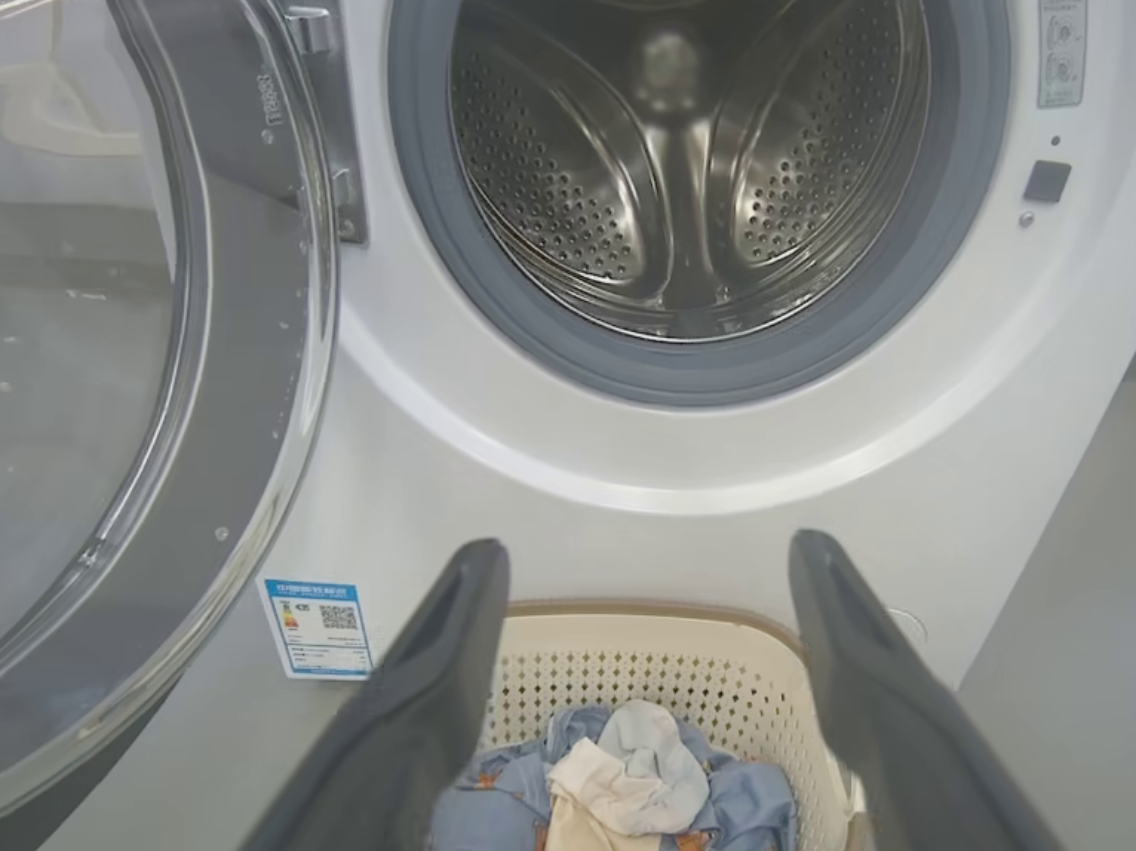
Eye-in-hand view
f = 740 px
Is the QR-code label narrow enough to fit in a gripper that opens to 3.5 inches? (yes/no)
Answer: yes
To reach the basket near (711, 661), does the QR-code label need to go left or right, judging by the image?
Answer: right
